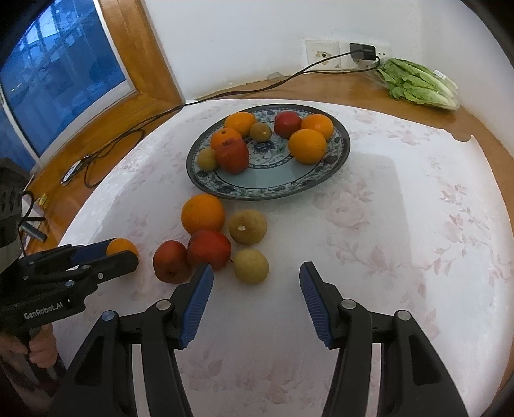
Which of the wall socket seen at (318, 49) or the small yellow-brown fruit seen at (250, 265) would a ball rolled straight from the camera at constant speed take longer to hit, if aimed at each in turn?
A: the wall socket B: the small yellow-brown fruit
A
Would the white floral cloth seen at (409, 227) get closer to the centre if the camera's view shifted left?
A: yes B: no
B
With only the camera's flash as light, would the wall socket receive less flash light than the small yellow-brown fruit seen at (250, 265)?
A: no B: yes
B
